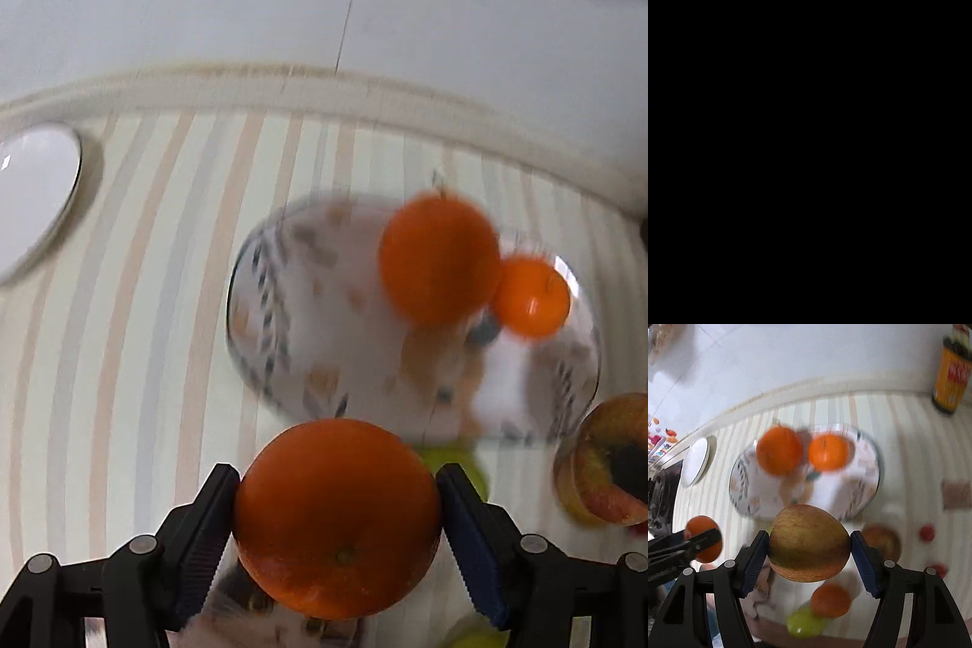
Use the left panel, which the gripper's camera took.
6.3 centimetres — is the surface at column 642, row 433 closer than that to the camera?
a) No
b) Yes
a
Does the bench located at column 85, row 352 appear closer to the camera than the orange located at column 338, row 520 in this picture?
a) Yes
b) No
b
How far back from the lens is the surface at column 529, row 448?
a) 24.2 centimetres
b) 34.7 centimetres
a
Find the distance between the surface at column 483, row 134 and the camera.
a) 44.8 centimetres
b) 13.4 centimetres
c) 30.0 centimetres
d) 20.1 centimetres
c
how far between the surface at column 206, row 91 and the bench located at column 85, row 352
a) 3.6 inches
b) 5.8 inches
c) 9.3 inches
c
